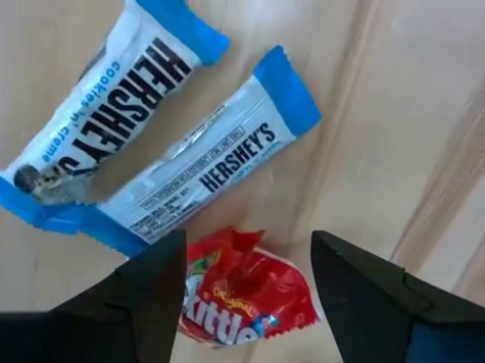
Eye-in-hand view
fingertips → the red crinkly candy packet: 1.5 inches
